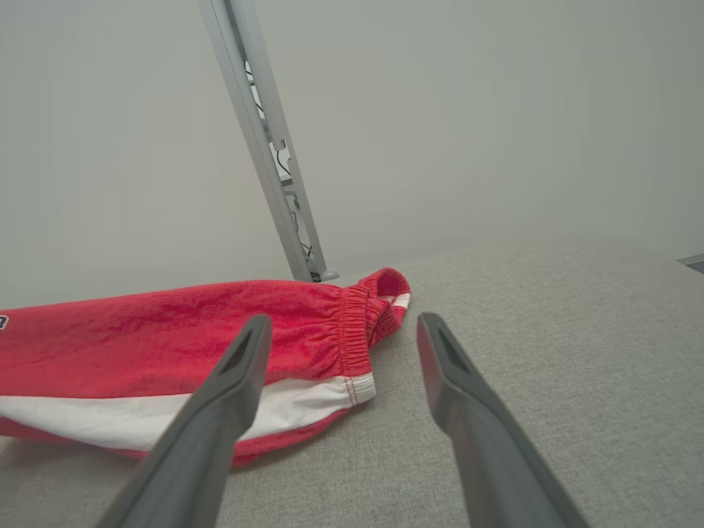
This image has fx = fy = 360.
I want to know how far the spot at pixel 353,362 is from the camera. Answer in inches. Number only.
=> 8.2
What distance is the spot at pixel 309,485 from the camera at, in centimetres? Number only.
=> 17.8
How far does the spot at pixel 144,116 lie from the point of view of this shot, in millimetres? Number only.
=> 575
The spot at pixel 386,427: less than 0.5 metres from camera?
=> Yes.
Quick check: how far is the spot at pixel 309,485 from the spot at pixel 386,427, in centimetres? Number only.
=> 5.4
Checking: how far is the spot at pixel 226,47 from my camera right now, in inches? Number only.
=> 22.2
